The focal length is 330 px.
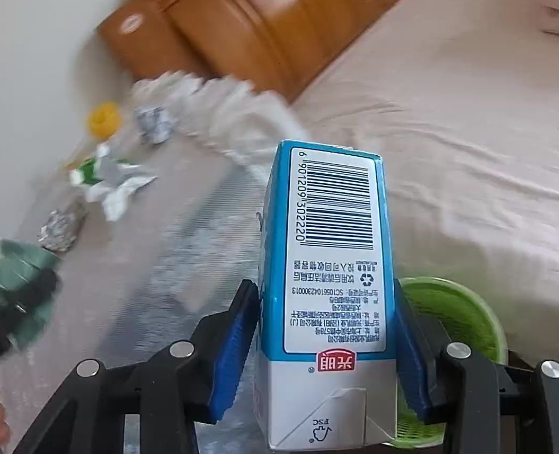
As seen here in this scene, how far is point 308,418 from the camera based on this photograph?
0.089 meters

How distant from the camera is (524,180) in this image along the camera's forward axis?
1.589 ft

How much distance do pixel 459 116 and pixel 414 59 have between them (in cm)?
28.1

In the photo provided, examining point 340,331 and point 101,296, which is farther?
point 101,296

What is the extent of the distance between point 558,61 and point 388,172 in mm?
643

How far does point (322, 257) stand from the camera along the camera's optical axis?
107 mm

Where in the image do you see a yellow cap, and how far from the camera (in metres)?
(105,119), 0.568 metres

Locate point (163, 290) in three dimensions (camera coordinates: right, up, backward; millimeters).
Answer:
(-124, -68, -328)

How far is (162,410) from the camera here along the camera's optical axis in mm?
59

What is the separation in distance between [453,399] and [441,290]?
45.8cm

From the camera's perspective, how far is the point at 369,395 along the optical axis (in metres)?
0.092

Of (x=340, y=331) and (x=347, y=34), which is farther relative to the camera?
(x=347, y=34)

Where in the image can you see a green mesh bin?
(452,319)

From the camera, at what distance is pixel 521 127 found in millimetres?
538

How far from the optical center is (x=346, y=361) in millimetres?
96

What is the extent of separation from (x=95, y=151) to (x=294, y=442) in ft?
2.215

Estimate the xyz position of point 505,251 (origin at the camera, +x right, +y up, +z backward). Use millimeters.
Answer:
(366, -46, -441)

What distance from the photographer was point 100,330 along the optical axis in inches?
12.33

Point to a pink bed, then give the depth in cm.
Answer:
[532,155], 49.8 cm
